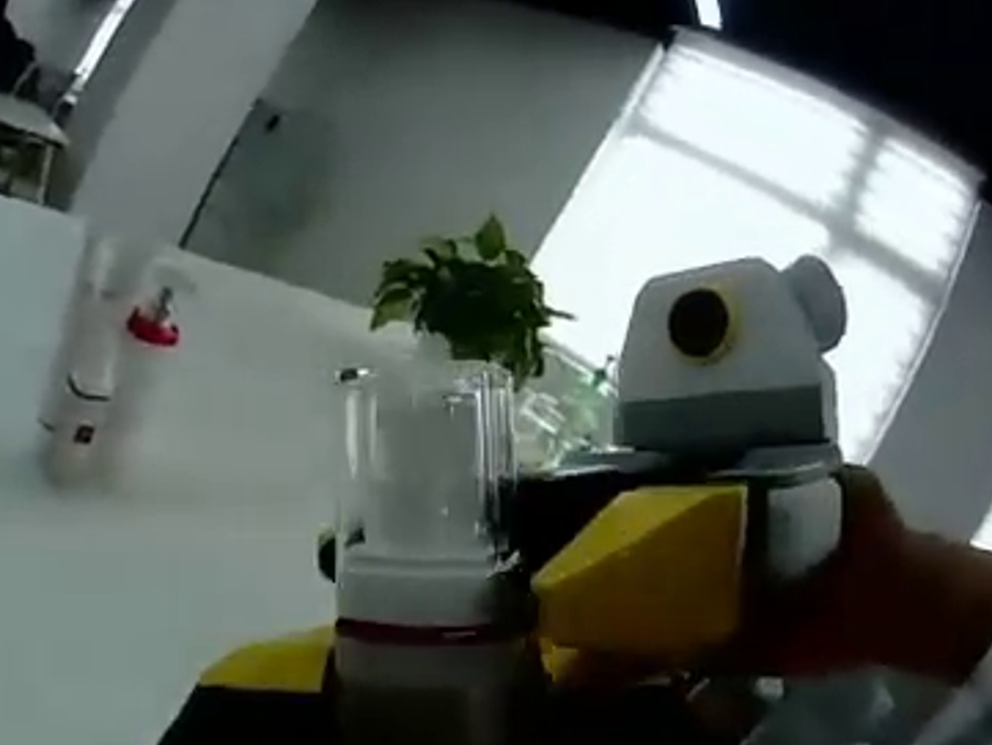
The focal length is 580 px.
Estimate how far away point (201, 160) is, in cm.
267.4
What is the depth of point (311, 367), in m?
0.945
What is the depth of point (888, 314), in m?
1.863
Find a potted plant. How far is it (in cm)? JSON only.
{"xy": [468, 295], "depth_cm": 110.6}
